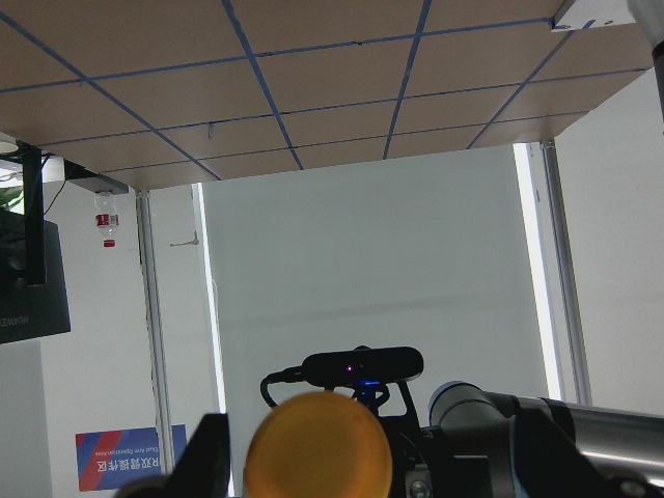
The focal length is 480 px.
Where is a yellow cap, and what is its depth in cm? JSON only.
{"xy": [322, 446], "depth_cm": 12.8}
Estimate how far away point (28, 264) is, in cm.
113.3
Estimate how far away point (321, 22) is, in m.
0.62
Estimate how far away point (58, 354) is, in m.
2.59
